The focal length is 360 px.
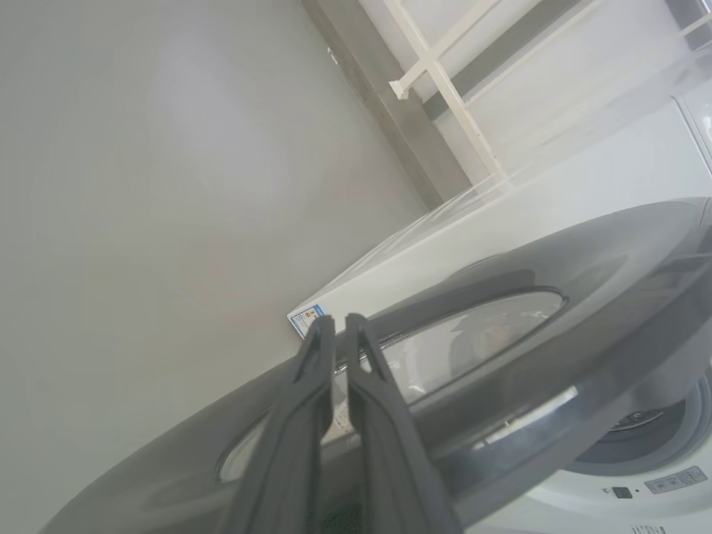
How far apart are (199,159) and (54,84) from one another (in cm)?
28.7

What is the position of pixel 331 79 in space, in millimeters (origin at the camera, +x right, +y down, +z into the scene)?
(-90, -680, 1341)

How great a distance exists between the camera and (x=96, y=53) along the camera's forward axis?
749 mm

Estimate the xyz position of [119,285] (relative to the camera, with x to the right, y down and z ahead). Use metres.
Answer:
(-0.414, 0.032, 0.621)

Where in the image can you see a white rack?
[440,73]

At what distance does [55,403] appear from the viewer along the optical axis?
0.495 meters

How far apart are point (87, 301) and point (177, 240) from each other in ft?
0.669

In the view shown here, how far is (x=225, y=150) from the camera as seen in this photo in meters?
0.903

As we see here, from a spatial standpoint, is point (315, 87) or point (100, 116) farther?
point (315, 87)

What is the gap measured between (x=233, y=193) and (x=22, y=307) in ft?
1.561

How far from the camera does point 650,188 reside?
37.1 centimetres

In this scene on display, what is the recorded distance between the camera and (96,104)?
2.333ft

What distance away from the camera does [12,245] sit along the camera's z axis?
1.738 ft

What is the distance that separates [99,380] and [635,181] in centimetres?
76.0

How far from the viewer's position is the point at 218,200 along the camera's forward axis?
32.96 inches

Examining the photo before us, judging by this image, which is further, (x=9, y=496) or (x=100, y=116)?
(x=100, y=116)

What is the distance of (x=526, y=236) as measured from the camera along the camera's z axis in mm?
440

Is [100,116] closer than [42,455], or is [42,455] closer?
[42,455]
